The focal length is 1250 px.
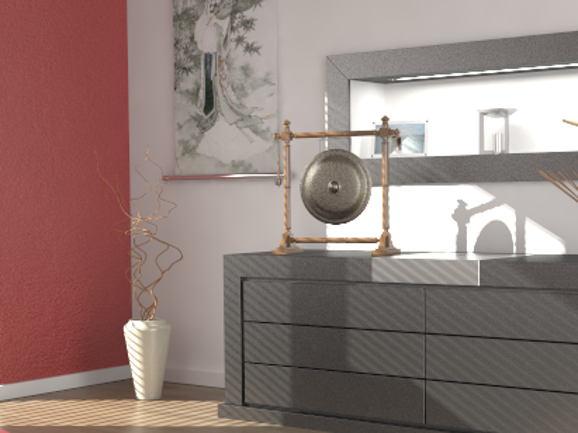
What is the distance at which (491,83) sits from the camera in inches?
191

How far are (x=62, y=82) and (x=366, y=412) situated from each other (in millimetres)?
2051

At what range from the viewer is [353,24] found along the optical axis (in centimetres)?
491

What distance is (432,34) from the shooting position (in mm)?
4707

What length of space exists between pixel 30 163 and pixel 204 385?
121 cm

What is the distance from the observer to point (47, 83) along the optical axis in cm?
524

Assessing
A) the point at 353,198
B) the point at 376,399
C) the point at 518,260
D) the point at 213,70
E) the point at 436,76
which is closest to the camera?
the point at 518,260

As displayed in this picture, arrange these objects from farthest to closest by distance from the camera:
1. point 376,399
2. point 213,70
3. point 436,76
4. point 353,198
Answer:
point 213,70 > point 436,76 > point 353,198 > point 376,399

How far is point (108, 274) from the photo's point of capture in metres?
5.53

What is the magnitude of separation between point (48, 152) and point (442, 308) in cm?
201

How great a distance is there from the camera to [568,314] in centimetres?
381

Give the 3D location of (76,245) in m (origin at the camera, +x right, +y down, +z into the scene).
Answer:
(-0.92, 0.13, 5.37)

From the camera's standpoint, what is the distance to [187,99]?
17.7ft

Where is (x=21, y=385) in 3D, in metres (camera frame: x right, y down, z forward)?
(-1.11, 0.70, 5.09)

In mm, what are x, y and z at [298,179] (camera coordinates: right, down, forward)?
(38, -150, 5084)

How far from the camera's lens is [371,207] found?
4876 mm

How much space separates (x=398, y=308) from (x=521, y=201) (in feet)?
2.23

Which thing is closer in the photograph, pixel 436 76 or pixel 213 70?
pixel 436 76

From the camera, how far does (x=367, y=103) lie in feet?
16.5

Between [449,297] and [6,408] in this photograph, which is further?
[6,408]

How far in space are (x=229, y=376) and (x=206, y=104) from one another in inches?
51.7

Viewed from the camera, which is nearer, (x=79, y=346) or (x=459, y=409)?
(x=459, y=409)

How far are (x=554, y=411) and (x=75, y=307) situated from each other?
7.62 feet
